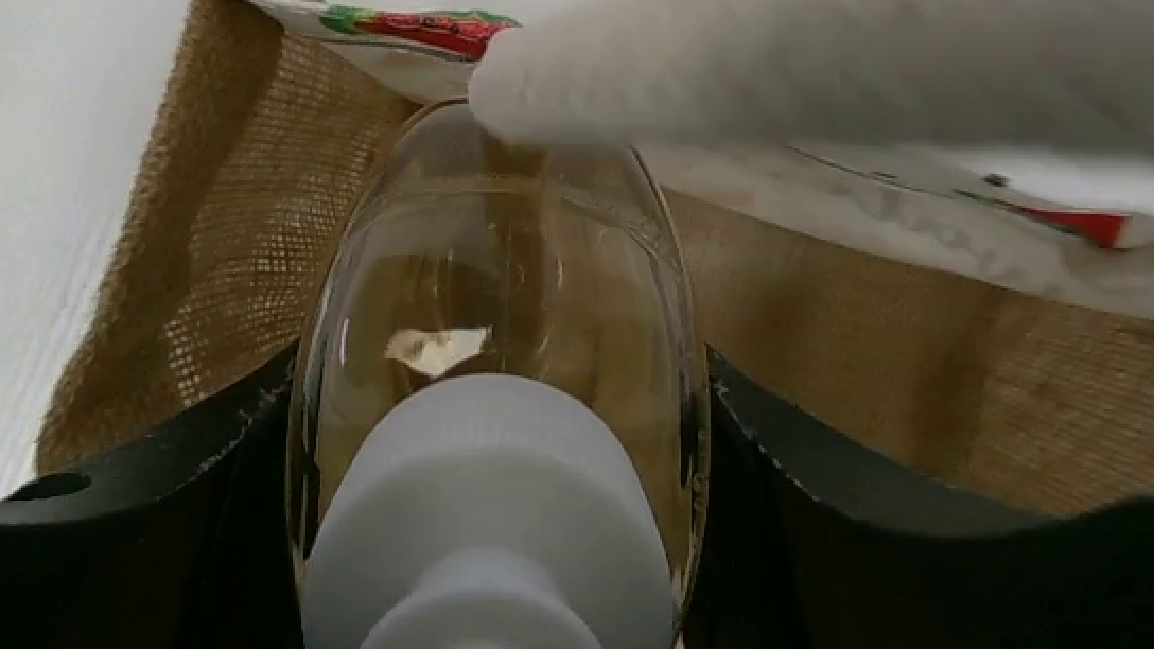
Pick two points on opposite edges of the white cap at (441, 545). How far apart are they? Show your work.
Physical span ≈ 3.2 cm
Edges: (315, 545), (660, 545)
Apparent span = 660 - 315 = 345 px
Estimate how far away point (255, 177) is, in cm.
16.7
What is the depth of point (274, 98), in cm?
16.4
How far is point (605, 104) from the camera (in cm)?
11.0
